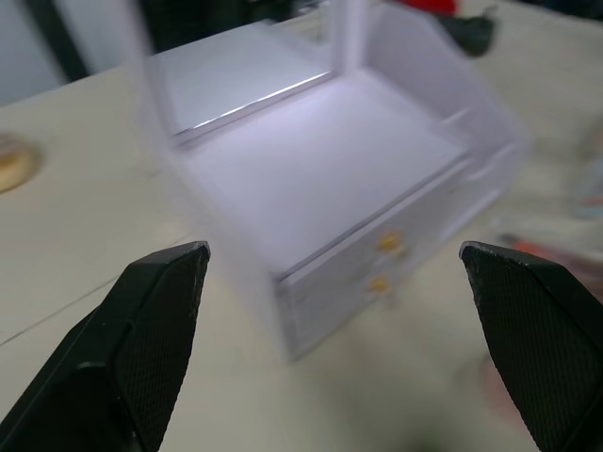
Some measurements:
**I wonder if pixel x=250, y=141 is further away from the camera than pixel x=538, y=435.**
yes

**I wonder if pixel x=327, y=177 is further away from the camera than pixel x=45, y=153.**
no

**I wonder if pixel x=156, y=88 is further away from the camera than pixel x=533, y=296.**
yes

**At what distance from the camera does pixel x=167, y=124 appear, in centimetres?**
In this image, the depth of pixel x=167, y=124 is roughly 24.0 centimetres.

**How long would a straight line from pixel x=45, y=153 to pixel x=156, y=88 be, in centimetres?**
The straight-line distance between pixel x=45, y=153 and pixel x=156, y=88 is 32.9 centimetres.

